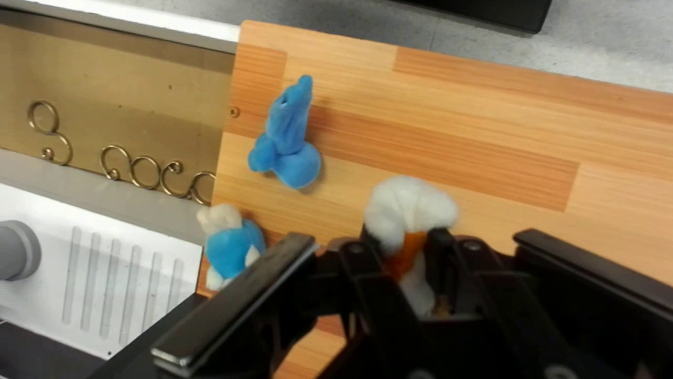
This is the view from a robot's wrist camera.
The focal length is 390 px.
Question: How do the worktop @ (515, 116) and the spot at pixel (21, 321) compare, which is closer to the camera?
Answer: the worktop @ (515, 116)

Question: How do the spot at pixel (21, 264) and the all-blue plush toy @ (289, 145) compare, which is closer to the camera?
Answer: the all-blue plush toy @ (289, 145)

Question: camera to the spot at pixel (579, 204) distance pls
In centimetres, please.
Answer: 23.5 cm

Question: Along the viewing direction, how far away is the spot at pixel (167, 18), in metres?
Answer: 0.297 m

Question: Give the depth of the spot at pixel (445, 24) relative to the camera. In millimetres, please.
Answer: 776 mm

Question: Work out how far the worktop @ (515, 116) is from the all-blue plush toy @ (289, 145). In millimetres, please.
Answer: 139 mm

